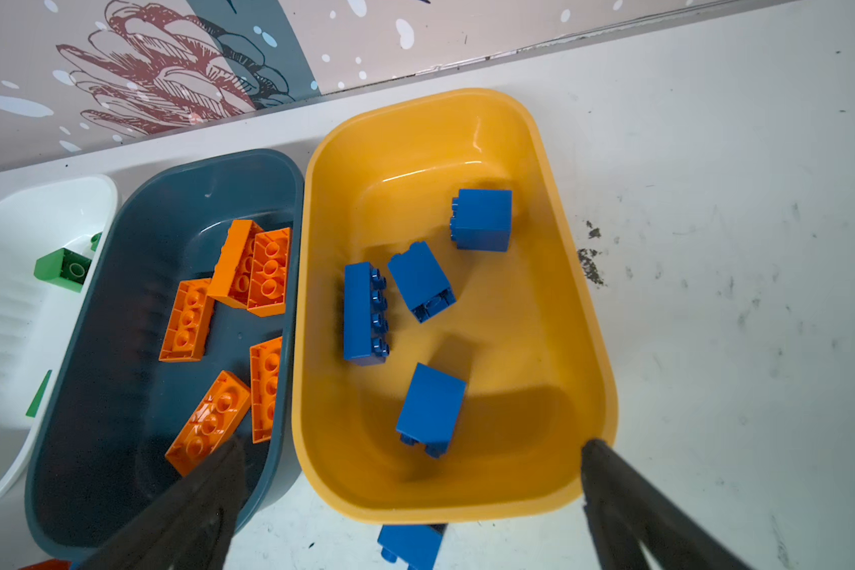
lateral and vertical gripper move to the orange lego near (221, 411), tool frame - left 5.4 in, down 4.4 in
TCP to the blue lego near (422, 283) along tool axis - 5.4 in
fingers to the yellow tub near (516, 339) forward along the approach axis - 4.9 in
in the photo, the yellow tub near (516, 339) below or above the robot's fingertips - above
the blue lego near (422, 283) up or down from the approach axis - down
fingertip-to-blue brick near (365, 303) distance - 5.7 in
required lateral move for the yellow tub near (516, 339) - right
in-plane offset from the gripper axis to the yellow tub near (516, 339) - right 2.9 in, down 2.5 in
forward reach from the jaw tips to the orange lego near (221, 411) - 4.4 in
